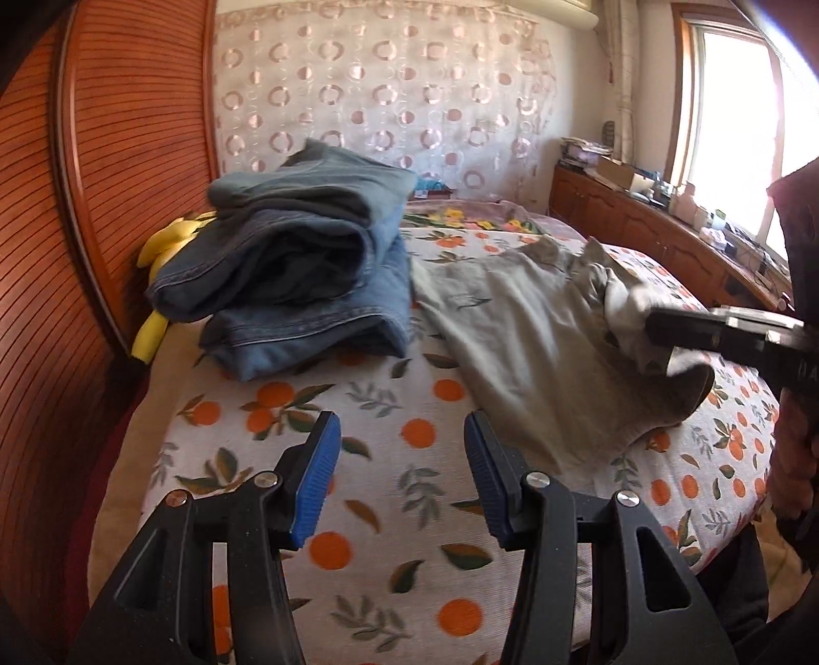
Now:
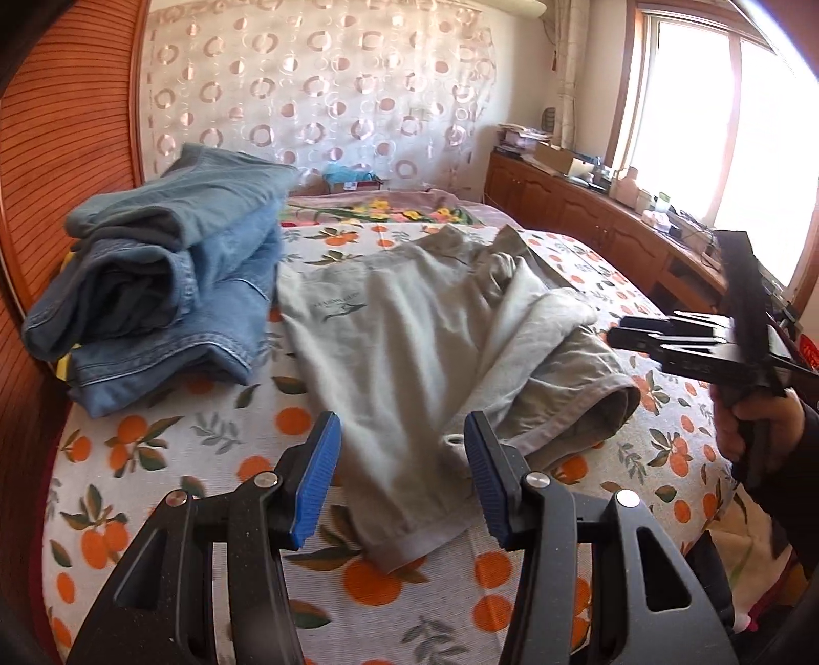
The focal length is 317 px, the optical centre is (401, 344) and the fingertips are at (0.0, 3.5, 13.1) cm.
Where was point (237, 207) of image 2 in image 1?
[391, 201]
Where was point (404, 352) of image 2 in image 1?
[533, 340]
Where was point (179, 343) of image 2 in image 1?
[351, 313]
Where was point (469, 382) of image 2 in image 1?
[586, 367]
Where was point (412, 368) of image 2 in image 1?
[541, 353]
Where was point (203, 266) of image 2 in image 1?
[376, 247]
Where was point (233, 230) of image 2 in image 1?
[386, 221]
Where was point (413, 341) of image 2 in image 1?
[538, 331]
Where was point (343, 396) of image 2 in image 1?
[493, 371]
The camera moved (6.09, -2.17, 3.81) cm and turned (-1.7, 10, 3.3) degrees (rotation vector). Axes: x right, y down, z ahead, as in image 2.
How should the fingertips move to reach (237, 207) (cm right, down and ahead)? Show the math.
Same point in image 1: (391, 201)
Lens distortion: too large to triangulate
Depth ≈ 18.8 cm
Right of the camera ≈ -11.7 cm
Down from the camera ≈ -9.8 cm
Offset = (right, down, depth) - fingertips = (-11.7, -9.8, 18.8) - (0.0, 3.5, 13.1) = (-11.7, -13.3, 5.7) cm
Is that point where the fingertips would close? no
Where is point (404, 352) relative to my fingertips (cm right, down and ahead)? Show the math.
Same point in image 1: (533, 340)
Lens distortion: too large to triangulate
Depth ≈ 21.7 cm
Right of the camera = (x - centre x) * depth / focal length = (404 - 401) * 21.7 / 317 = 0.2 cm
Down from the camera = (y - centre y) * depth / focal length = (352 - 344) * 21.7 / 317 = 0.5 cm
Offset = (right, down, depth) - fingertips = (0.2, 0.5, 21.7) - (0.0, 3.5, 13.1) = (0.2, -3.0, 8.6) cm
Is that point where the fingertips would close? no
